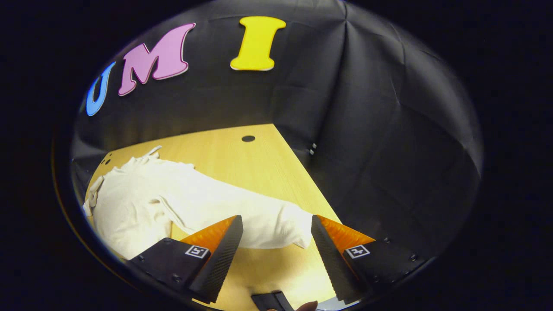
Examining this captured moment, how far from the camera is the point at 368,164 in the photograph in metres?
0.488

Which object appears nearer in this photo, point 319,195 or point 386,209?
point 319,195

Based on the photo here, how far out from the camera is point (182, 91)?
0.421 meters

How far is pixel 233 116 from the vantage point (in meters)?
0.611

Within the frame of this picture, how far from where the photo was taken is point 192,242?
0.073m

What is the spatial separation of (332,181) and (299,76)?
60.6cm

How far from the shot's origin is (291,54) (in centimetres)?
42.8

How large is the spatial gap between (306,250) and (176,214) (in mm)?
282

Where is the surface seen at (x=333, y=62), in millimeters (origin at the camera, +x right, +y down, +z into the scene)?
(273, -525, 473)

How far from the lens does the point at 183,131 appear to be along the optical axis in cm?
56.8

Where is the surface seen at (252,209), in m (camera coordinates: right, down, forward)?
(-0.049, 0.118, 0.265)

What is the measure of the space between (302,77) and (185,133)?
0.643 meters

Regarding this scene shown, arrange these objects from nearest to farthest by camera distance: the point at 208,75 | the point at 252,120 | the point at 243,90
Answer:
the point at 208,75, the point at 243,90, the point at 252,120

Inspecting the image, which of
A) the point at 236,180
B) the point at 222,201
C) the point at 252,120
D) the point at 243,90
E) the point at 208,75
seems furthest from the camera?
the point at 252,120

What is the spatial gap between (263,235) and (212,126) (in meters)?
0.598

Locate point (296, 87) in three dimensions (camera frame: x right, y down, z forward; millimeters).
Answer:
(91, -375, 562)

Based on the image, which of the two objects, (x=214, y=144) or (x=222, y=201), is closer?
(x=222, y=201)

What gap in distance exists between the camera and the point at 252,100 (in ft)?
1.882

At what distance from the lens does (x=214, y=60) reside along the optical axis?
36.3 centimetres

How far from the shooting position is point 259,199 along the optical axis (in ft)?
0.957

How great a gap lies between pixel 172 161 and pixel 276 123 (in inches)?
20.67

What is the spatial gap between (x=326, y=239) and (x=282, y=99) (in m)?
0.646
